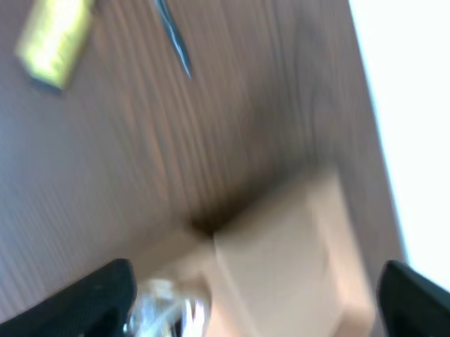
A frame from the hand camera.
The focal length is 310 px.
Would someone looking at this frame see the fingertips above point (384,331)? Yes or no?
yes
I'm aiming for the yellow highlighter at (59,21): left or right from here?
left
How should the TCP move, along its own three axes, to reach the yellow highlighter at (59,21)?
left by 16.9 centimetres, up by 7.2 centimetres, forward by 22.0 centimetres
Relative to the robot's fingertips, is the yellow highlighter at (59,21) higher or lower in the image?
higher
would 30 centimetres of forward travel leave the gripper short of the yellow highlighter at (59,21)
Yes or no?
no
